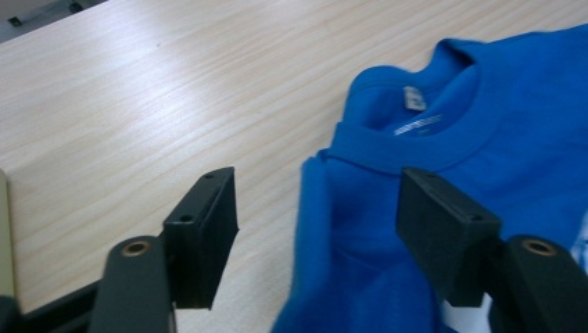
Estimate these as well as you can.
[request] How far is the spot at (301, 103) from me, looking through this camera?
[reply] The depth is 7.1 inches.
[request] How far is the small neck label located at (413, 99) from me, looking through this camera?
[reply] The depth is 6.5 inches.
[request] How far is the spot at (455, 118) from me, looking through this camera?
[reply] The depth is 6.2 inches.
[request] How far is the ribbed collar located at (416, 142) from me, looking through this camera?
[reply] The depth is 5.4 inches.
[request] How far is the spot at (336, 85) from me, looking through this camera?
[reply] The depth is 7.3 inches.
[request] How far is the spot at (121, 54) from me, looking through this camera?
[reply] The depth is 9.3 inches.
